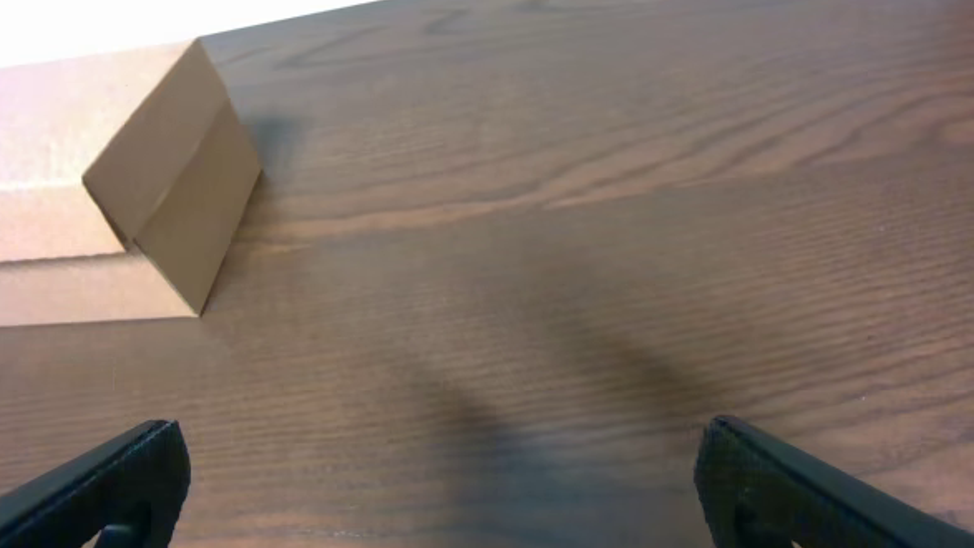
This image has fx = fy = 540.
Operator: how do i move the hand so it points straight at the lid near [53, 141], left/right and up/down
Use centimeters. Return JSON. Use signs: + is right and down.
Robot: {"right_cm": -18.1, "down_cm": -1.9}
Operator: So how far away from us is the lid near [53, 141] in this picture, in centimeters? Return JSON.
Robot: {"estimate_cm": 25.0}
